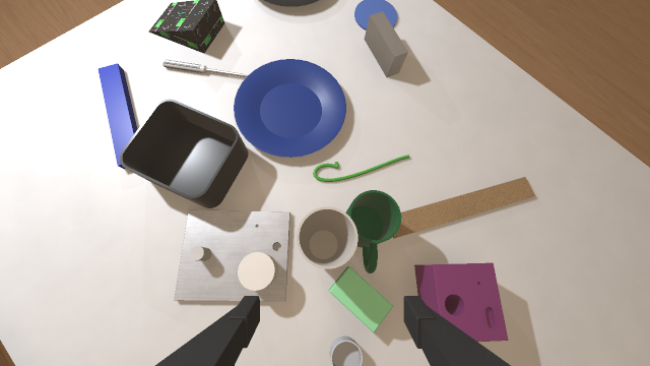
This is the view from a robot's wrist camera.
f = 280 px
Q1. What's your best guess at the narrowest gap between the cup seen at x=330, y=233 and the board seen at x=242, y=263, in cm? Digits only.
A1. 2.7

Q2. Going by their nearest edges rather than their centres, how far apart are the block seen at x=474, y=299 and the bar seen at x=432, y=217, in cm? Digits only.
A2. 4.5

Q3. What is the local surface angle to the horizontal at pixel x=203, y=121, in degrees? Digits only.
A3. 90

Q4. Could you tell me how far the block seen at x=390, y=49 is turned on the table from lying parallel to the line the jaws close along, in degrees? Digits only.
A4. 66

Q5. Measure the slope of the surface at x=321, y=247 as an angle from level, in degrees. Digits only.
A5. 0

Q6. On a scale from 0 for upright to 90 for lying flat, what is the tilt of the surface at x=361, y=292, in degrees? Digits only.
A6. 90

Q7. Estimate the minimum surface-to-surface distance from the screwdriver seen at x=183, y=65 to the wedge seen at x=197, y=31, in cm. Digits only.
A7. 3.1

